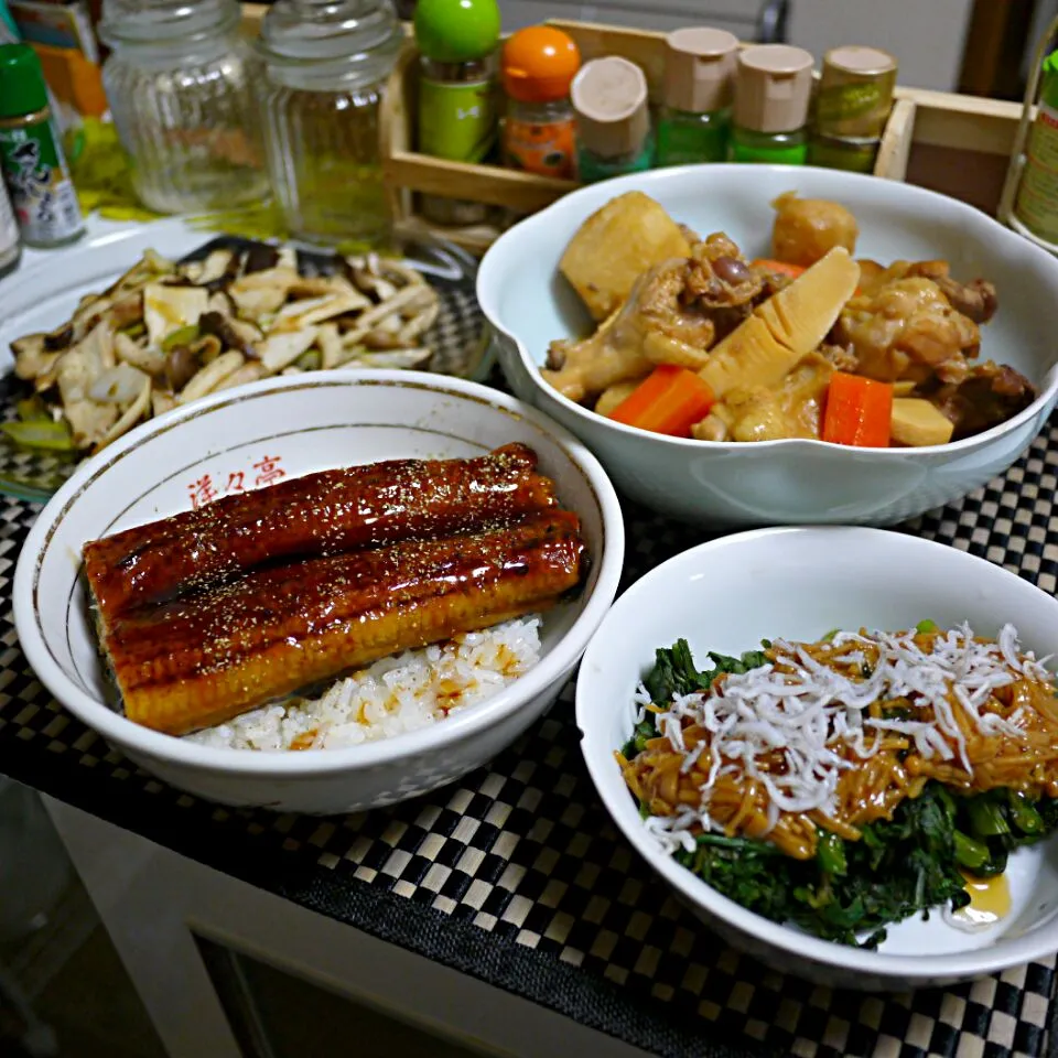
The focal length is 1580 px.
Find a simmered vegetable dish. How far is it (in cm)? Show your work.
Pixel: (775, 334)
Edge pixels: (563, 274), (1033, 387)
Apparent span = sqrt((1033 - 563)**2 + (387 - 274)**2) = 483 px
Physical span ~ 16.4 cm
Depth = focal length * physical span / apparent span = 1580 * 16.4 / 483 = 53.6 cm
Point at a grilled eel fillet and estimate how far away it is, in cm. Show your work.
Pixel: (331, 618)
Edge pixels: (116, 678), (582, 546)
Apparent span = sqrt((582 - 116)**2 + (678 - 546)**2) = 484 px
Physical span ~ 14.7 cm
Depth = focal length * physical span / apparent span = 1580 * 14.7 / 484 = 48.0 cm
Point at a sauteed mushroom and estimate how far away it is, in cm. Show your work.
Pixel: (219, 334)
Edge pixels: (18, 374), (434, 291)
Apparent span = sqrt((434 - 18)**2 + (374 - 291)**2) = 424 px
Physical span ~ 16.6 cm
Depth = focal length * physical span / apparent span = 1580 * 16.6 / 424 = 61.9 cm
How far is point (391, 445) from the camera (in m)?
0.565
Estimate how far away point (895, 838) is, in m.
0.442
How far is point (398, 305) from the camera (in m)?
0.635
